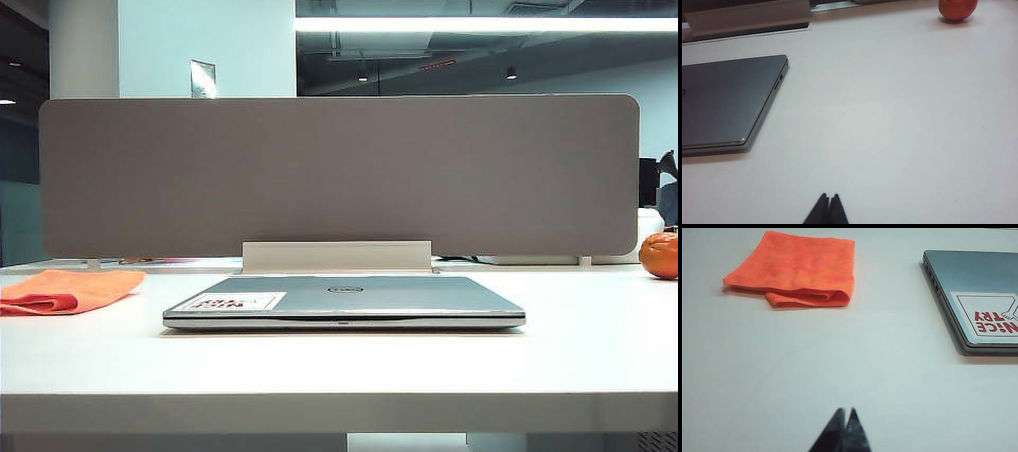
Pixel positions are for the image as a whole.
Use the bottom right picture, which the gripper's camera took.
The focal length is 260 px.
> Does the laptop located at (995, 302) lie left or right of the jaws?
Hmm, right.
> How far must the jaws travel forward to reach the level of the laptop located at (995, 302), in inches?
About 9.4 in, forward only.
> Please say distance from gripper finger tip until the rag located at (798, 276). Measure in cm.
Close to 30.3 cm.
